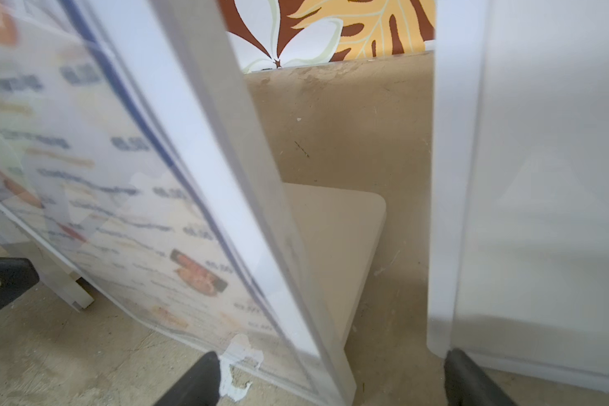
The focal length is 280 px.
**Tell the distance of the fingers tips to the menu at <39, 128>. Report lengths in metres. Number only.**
0.104

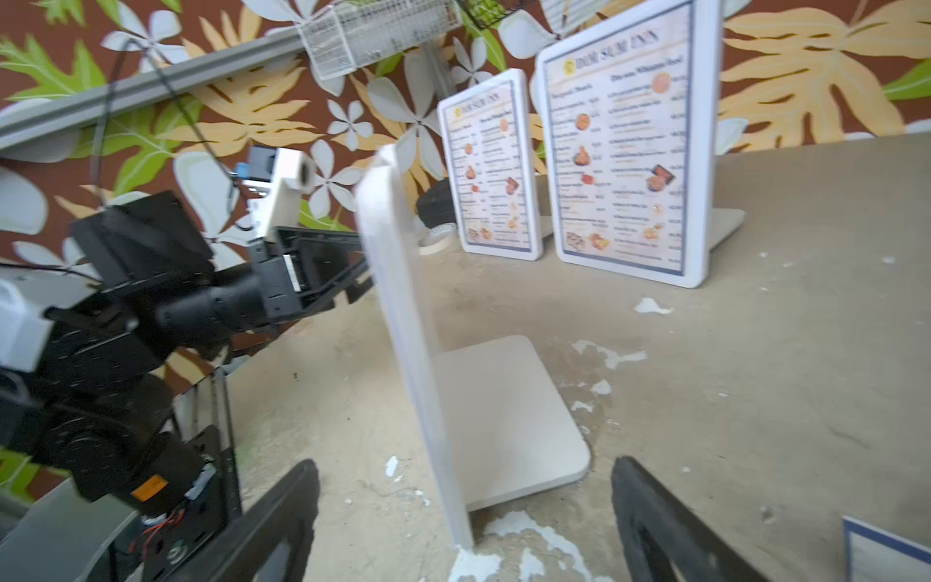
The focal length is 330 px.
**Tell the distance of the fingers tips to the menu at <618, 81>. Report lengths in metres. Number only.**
0.324

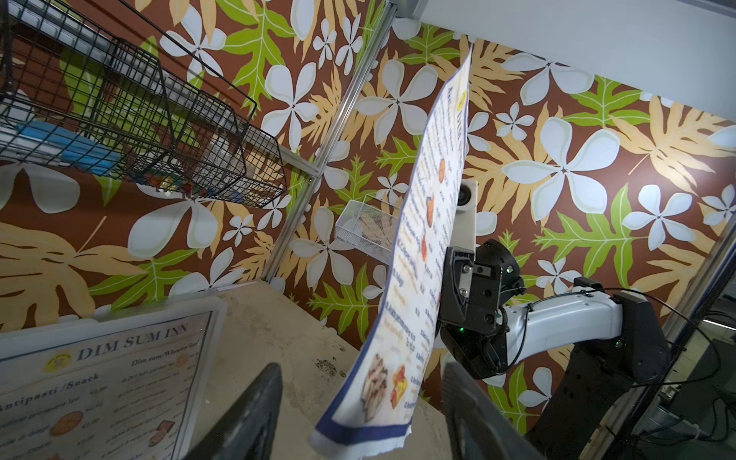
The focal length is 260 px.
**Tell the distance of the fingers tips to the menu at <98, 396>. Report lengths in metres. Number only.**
0.240

